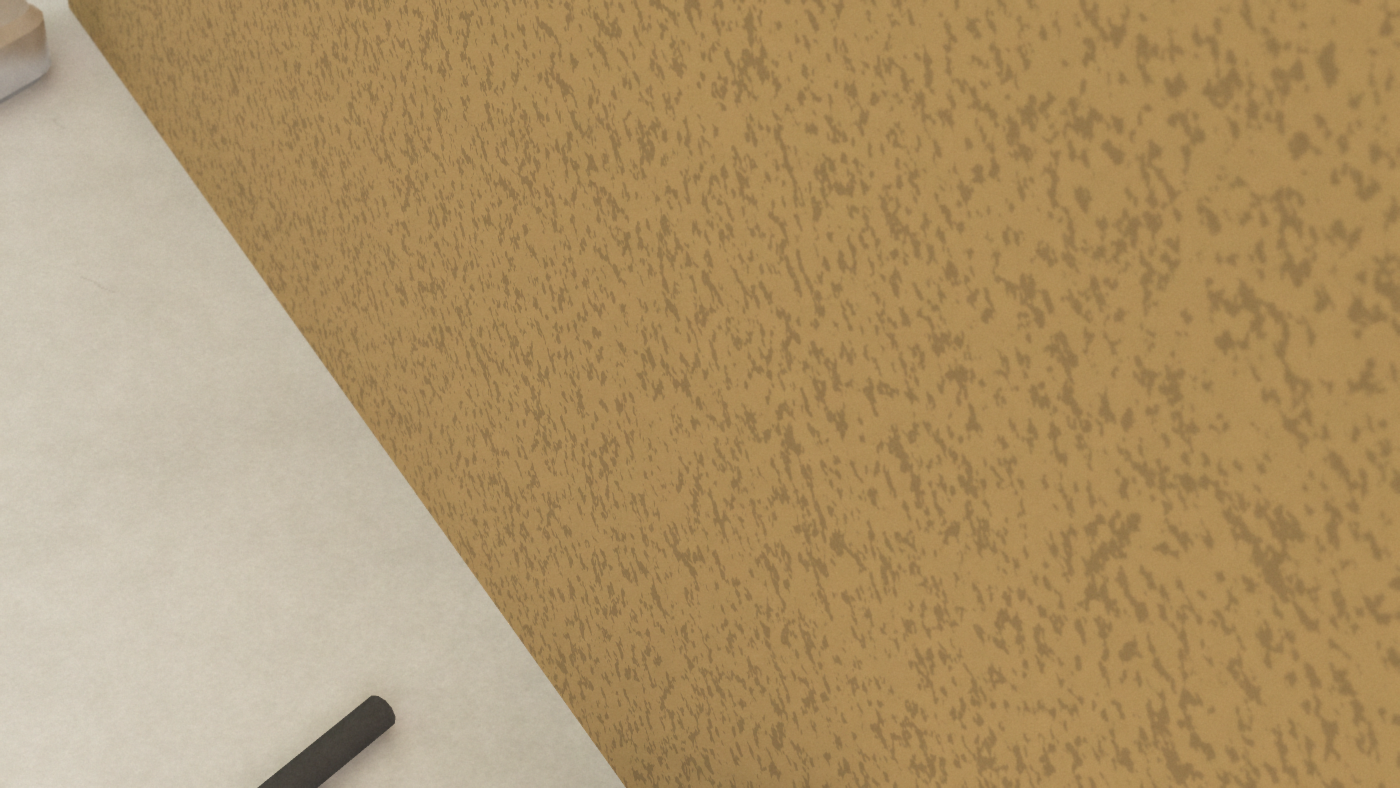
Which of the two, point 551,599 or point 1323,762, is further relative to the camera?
point 551,599

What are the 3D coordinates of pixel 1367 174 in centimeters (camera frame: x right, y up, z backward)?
(3.3, 1.1, -12.3)

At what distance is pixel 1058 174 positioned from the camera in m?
0.149

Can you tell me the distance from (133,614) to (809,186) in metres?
0.131

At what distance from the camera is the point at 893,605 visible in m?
0.186

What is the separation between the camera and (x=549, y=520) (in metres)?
0.256

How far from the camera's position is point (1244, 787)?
0.148m

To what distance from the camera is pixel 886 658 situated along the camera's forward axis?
18.9 centimetres

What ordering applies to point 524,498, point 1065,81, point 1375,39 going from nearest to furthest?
point 1375,39 → point 1065,81 → point 524,498

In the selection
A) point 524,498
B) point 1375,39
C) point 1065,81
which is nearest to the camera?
point 1375,39

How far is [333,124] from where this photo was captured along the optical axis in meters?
0.292

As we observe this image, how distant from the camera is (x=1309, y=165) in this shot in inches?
4.98

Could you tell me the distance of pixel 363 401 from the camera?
1.026 feet

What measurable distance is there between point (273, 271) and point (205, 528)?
0.054 metres

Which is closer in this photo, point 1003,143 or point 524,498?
point 1003,143

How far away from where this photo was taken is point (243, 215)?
346mm

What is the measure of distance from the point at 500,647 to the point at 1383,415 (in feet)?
0.533

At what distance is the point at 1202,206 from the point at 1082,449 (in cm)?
2.3

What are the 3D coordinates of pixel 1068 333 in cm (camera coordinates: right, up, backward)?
(2.3, 0.4, -15.2)

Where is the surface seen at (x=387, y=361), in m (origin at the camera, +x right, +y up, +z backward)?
(-0.037, 0.004, -0.298)

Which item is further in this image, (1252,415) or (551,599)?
(551,599)

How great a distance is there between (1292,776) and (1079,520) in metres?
0.023

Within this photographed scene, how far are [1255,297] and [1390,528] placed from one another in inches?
0.57
